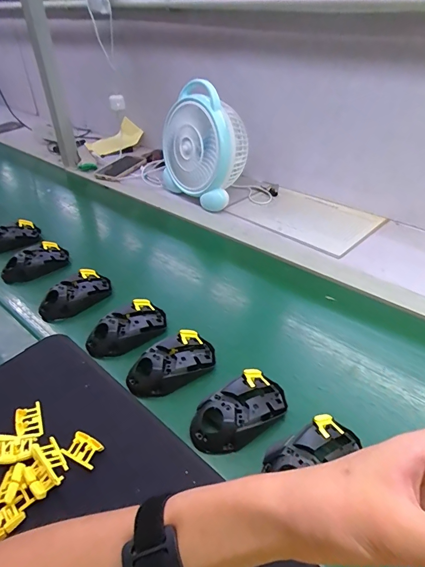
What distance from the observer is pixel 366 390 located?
453 millimetres

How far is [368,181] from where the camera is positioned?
33.17 inches

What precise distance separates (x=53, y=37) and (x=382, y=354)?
1.184m

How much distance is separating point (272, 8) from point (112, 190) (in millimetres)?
589

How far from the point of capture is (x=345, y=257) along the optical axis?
698 mm

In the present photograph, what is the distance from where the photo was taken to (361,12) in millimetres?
678

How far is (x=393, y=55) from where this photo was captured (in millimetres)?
695

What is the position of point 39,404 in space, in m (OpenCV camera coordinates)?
(-0.204, 0.143, 0.433)

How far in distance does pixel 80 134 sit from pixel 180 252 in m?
0.741

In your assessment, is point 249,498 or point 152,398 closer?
point 249,498

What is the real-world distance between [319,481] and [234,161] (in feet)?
2.391

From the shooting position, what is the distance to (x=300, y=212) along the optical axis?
2.843 feet

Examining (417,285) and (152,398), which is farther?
(417,285)

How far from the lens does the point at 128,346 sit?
0.517m

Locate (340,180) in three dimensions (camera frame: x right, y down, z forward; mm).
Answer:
(312, -250, 891)

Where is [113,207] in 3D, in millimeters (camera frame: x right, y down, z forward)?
(-309, -239, 1146)

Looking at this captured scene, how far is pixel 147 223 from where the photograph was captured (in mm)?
1182

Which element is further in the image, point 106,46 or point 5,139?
point 5,139

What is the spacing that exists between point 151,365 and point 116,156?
37.98 inches

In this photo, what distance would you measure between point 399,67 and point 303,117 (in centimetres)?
24.1

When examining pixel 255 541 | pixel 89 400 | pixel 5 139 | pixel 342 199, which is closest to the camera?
pixel 255 541

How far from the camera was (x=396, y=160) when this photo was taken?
2.572ft

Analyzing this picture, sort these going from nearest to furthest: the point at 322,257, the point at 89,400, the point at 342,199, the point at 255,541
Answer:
the point at 255,541 < the point at 89,400 < the point at 322,257 < the point at 342,199
